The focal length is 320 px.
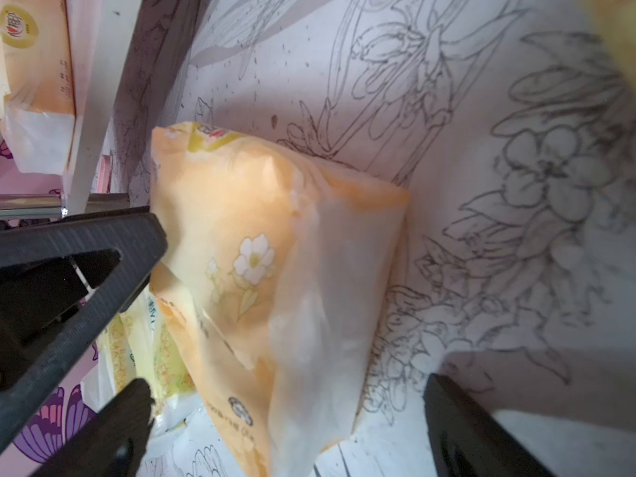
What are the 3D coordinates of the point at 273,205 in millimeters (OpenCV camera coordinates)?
(-13, -9, 90)

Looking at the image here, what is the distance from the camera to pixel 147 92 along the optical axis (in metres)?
0.29

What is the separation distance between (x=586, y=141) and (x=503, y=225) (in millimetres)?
24

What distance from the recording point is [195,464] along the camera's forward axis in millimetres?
258

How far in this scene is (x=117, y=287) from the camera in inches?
3.88

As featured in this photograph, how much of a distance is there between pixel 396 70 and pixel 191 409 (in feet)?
0.68

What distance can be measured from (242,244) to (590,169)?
87 mm

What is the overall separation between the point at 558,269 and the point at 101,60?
0.712 ft

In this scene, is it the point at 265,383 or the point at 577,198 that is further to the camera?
the point at 265,383

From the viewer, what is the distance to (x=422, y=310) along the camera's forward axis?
10.6 cm

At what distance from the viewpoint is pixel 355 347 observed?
108mm

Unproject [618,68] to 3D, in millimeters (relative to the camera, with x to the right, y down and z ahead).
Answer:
(61, -33, 69)

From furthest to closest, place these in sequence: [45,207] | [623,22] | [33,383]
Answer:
[45,207] > [33,383] > [623,22]

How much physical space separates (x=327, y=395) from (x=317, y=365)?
1.5 cm

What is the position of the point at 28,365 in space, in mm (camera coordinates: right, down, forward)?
(-86, 35, 89)

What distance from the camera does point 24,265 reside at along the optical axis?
10.5 centimetres

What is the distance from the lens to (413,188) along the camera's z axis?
10.4 cm

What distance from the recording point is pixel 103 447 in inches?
2.80

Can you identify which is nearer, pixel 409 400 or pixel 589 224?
pixel 589 224

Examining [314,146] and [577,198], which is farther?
[314,146]

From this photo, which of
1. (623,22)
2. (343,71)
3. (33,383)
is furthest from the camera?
(343,71)

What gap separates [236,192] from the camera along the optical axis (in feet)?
0.32

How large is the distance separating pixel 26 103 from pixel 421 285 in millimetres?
274
